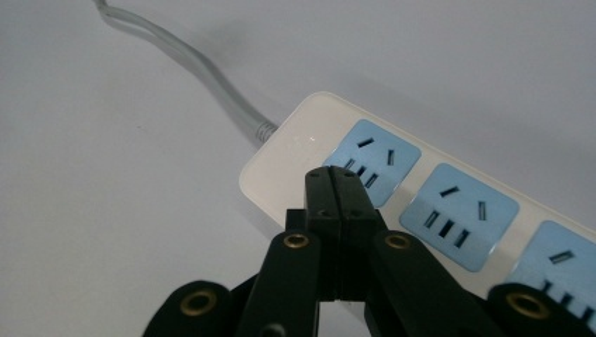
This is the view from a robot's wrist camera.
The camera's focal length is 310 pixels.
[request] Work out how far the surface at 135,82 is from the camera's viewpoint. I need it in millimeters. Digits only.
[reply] 246
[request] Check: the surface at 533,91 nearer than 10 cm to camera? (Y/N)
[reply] N.
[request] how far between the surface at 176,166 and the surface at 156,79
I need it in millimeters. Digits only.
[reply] 86
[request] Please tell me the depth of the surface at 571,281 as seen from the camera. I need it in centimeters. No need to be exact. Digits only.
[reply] 10
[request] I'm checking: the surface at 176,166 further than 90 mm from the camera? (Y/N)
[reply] Y.
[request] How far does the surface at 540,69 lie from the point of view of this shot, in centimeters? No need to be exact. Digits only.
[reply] 16
